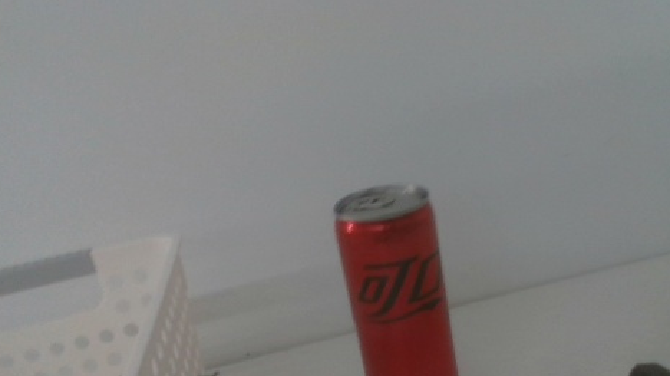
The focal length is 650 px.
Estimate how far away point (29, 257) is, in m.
0.489
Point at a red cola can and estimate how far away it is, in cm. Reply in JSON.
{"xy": [385, 217], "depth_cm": 34.3}
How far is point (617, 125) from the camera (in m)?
0.545
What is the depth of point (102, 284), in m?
0.399
